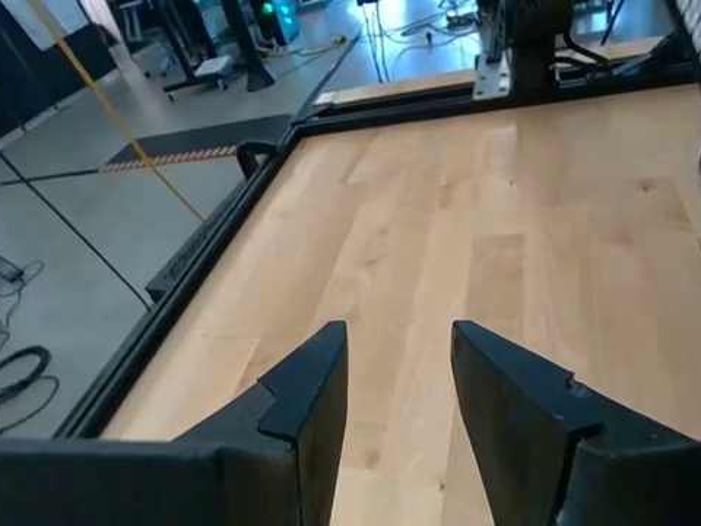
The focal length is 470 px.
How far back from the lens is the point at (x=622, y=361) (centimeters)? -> 32.7 cm
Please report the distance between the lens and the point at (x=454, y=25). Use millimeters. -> 3608 mm
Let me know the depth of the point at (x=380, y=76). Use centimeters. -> 328.7 cm
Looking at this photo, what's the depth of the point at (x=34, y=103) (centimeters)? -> 449.0 cm
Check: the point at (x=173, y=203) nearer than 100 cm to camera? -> No
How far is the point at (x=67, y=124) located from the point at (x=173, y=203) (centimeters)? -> 280.1 cm
